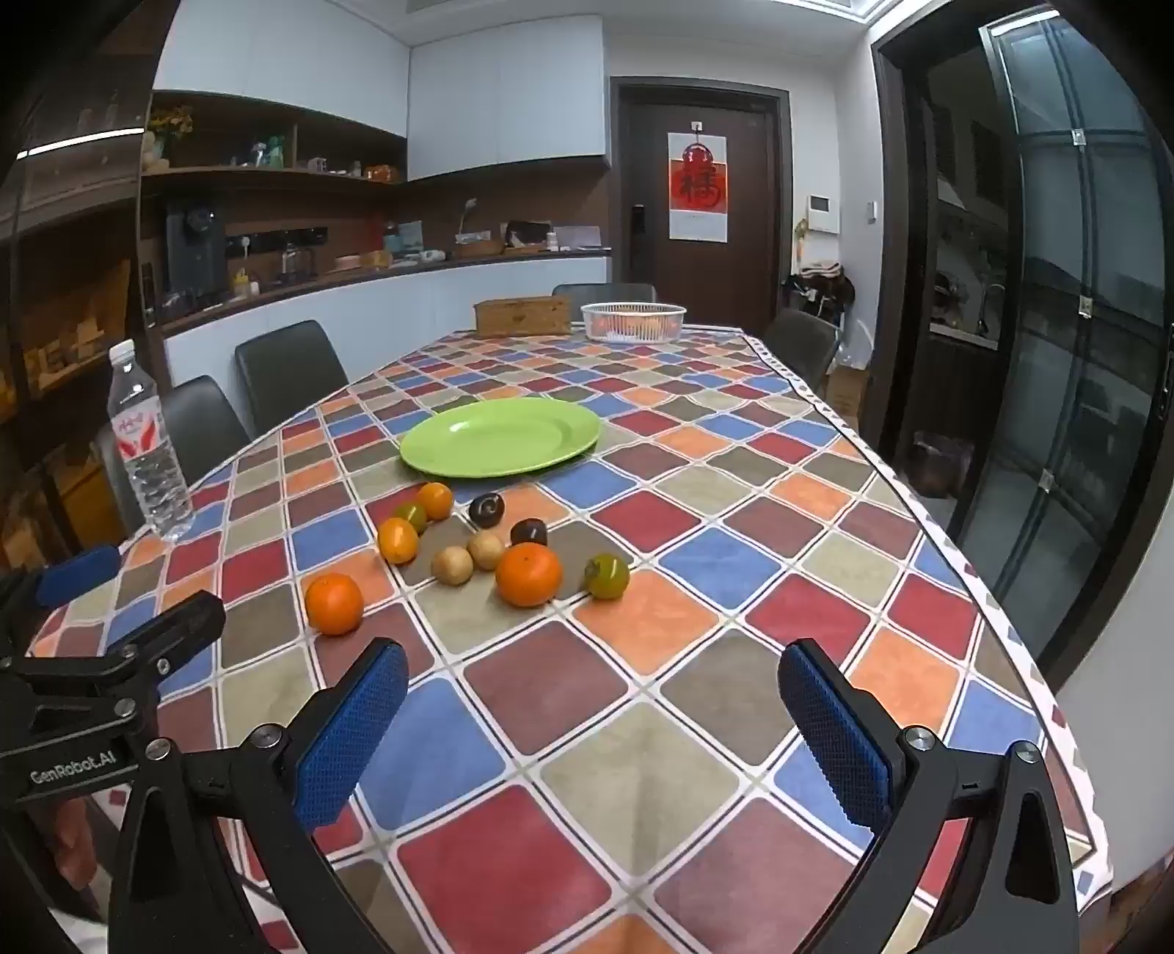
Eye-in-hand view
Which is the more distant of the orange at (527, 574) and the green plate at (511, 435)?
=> the green plate
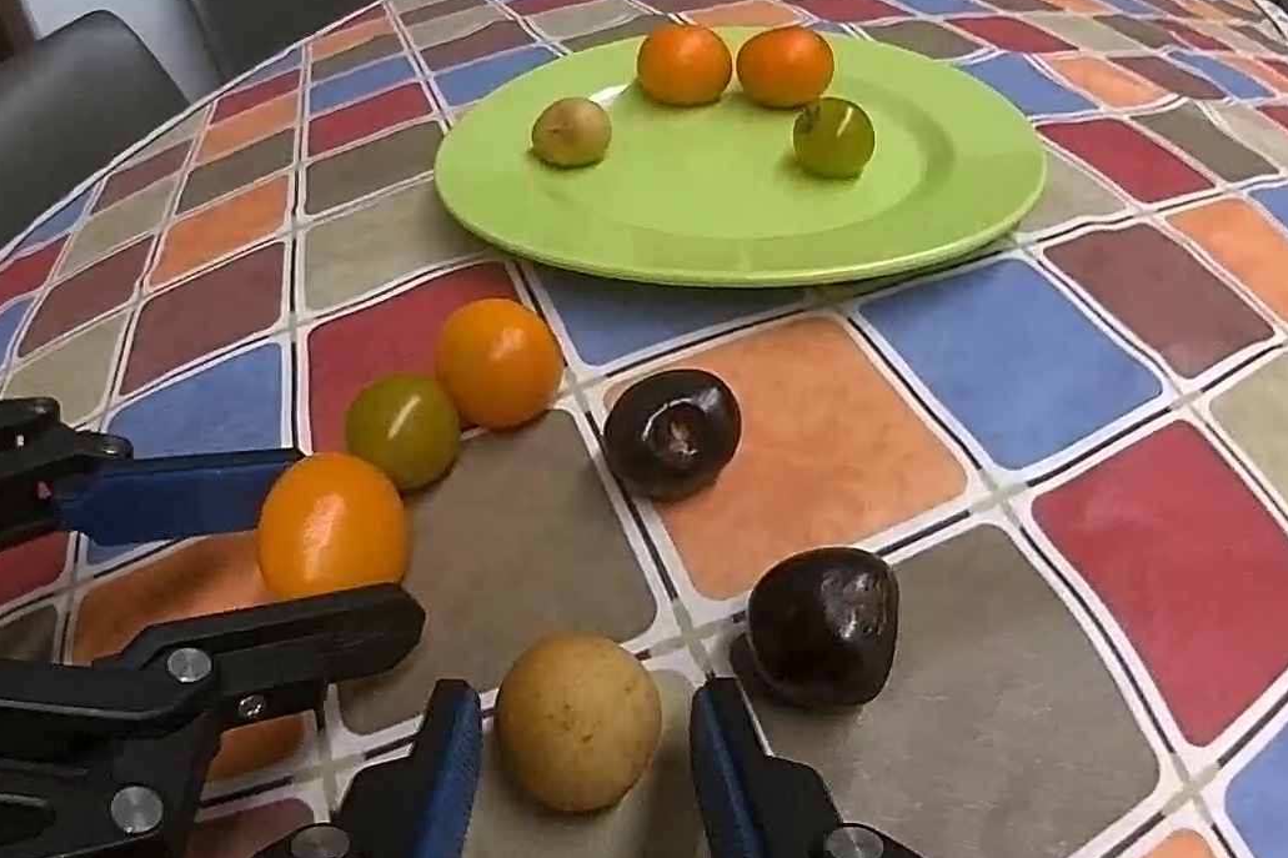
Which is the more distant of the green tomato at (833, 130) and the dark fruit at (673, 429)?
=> the green tomato
